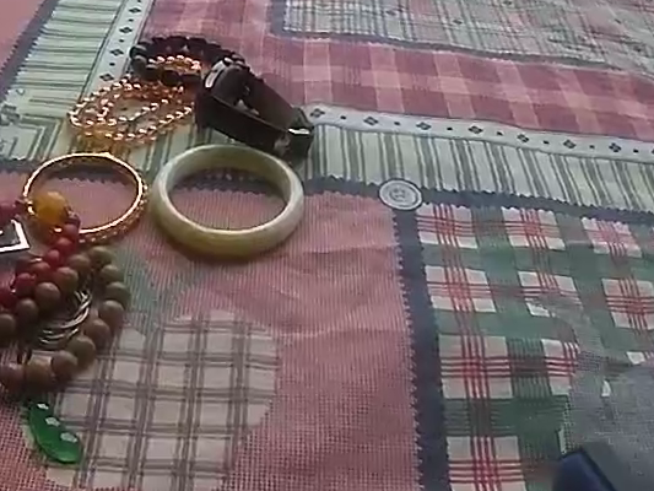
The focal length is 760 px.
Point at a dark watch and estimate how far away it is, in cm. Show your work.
Position in the image: (239, 107)
Edges: (202, 83), (313, 131)
Apparent size = sqrt((313 - 202)**2 + (131 - 83)**2) = 121 px
Real size ~ 6.8 cm
Depth = focal length * real size / apparent size = 760 * 6.8 / 121 = 42.7 cm
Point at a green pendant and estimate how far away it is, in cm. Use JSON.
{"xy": [55, 438], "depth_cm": 28.6}
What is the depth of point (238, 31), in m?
0.523
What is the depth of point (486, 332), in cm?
33.4
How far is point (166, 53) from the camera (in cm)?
49.5
